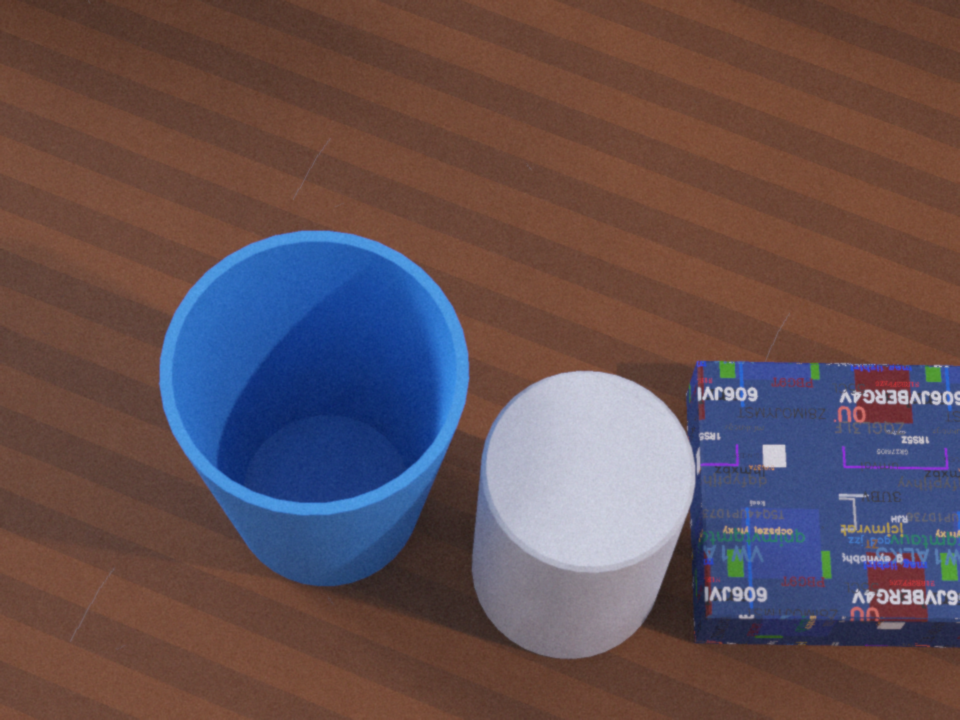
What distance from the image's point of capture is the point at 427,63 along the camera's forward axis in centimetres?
68.6

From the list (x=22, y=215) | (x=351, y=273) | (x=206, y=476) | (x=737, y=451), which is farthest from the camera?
(x=22, y=215)

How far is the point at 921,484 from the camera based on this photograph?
606mm

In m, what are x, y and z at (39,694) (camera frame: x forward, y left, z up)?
(0.602, 0.123, -0.093)

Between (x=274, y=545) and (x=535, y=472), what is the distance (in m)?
0.076

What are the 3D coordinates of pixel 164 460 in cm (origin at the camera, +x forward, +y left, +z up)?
(63.0, 9.2, -2.9)

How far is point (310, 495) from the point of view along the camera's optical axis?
623mm

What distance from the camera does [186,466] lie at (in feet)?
2.066

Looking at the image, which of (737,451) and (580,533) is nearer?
(580,533)

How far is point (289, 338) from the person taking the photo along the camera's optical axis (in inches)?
23.32

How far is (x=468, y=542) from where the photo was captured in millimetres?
623

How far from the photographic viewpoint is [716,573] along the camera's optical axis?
59.4cm

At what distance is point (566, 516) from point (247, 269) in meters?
0.104

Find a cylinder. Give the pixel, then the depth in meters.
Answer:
(579,512), 0.540 meters

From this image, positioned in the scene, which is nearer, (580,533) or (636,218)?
(580,533)

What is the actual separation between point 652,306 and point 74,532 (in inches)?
7.26

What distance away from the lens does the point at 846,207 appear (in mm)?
670

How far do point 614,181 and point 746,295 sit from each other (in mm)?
55
